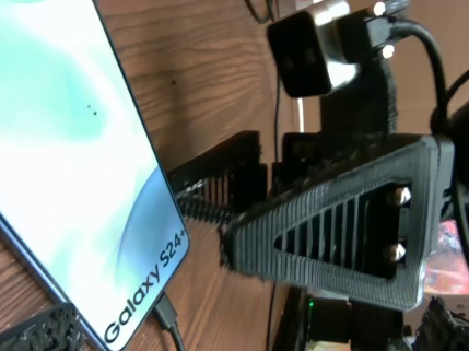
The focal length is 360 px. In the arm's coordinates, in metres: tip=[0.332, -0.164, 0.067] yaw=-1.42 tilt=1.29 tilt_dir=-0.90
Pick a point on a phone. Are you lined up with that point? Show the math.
Phone: pixel (26, 124)
Where the gripper would land if lowered vertically: (21, 297)
Gap right in the picture ~ -0.007 m
Gap up in the picture ~ 0.058 m
Picture right, in the arm's axes = (cos(yaw), sin(yaw)) = (cos(-1.42), sin(-1.42)) = (0.150, -0.989)
Picture up, in the arm's axes = (-sin(yaw), cos(yaw)) = (0.989, 0.150)
Move = gap right * picture right + gap up * picture up = -0.007 * (0.150, -0.989) + 0.058 * (0.989, 0.150) = (0.056, 0.016) m
Target = tip + move = (0.332, -0.164) + (0.056, 0.016) = (0.388, -0.148) m
Distance to move = sqrt(0.056**2 + 0.016**2) = 0.058 m
Lined up (within 0.02 m)? 0.058 >= 0.02, so no
